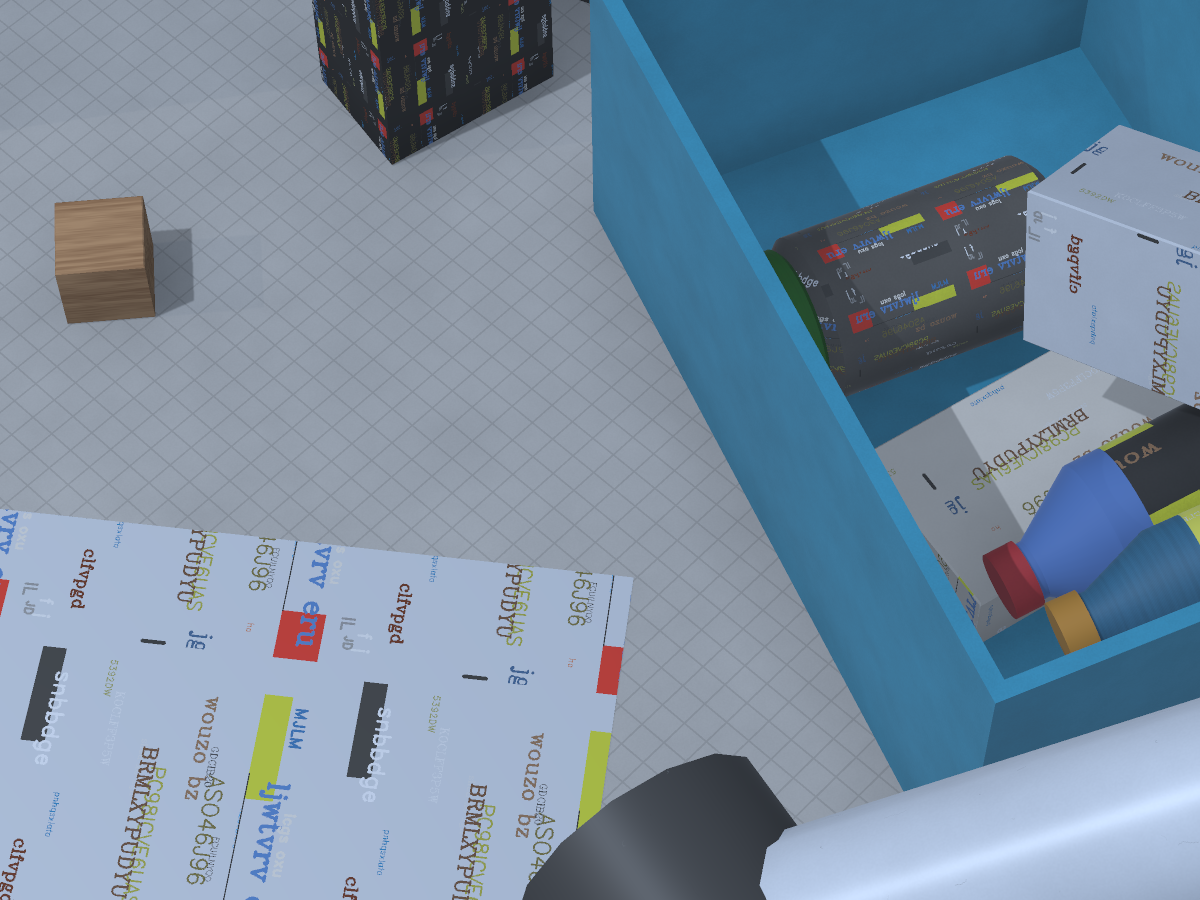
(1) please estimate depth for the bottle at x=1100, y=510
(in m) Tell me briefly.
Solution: Maybe 1.36 m.
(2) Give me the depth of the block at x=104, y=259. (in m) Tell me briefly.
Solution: 1.51 m or so.
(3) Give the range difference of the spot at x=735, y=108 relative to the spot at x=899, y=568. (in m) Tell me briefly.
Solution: My estimate is 0.24 m.
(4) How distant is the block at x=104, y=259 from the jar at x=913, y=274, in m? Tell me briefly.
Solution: That's roughly 0.36 m.
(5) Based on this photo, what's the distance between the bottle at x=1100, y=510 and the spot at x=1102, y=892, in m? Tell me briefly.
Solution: roughly 0.45 m
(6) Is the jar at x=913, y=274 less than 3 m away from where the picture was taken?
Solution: yes
